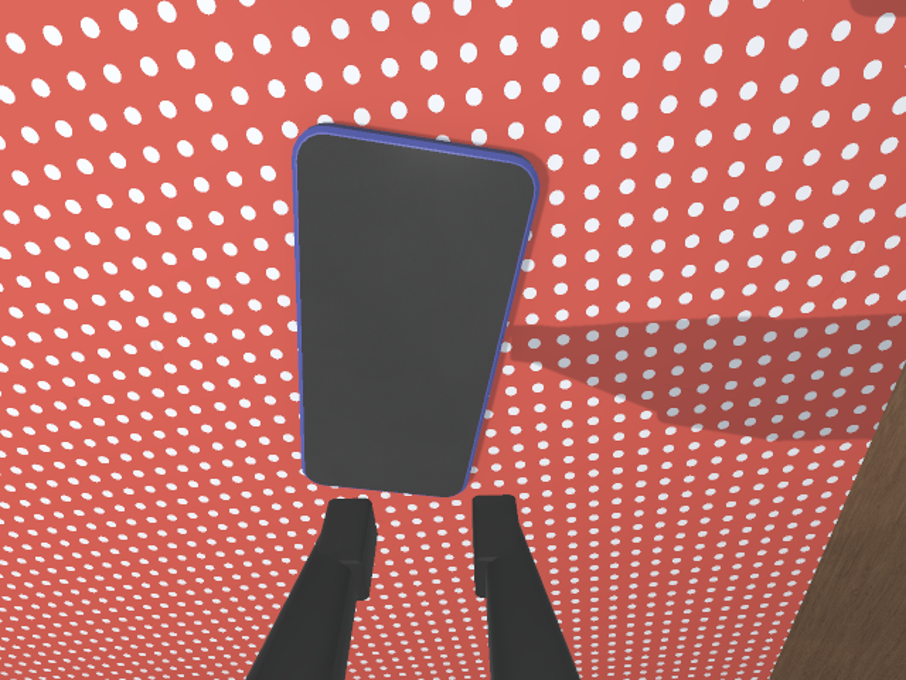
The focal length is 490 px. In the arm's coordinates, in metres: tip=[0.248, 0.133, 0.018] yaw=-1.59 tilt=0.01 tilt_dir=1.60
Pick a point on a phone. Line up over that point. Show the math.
Phone: at (401, 301)
Spot straight below the gripper: (434, 337)
Error right in the image ≈ -0.010 m
Error up in the image ≈ 0.016 m
Image right, in the arm's axes = (cos(yaw), sin(yaw)) = (cos(-1.59), sin(-1.59)) = (-0.019, -1.000)
Image up, in the arm's axes = (-sin(yaw), cos(yaw)) = (1.000, -0.019)
Move = error right × image right + error up × image up = -0.010 × (-0.019, -1.000) + 0.016 × (1.000, -0.019) = (0.016, 0.010) m
Goal = tip + move = (0.248, 0.133) + (0.016, 0.010) = (0.264, 0.143) m
Length of the move = √(0.016² + 0.010²) = 0.019 m
Already lined up (within 0.02 m)? 0.019 < 0.02, so yes
